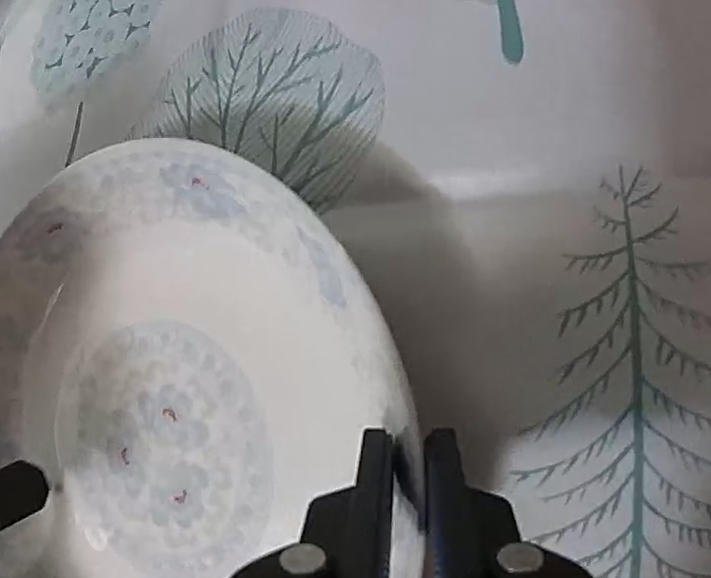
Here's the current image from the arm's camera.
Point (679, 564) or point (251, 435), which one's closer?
point (679, 564)
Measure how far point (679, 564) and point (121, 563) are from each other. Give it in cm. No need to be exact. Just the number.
17
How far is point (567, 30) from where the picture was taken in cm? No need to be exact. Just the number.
14
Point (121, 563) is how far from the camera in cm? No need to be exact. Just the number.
17
